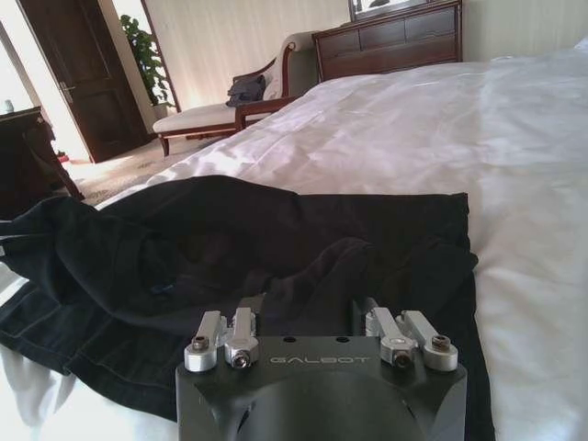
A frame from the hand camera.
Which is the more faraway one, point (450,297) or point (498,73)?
Point (498,73).

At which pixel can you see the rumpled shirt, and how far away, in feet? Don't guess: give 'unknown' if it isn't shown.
(277,239), 1.4 feet

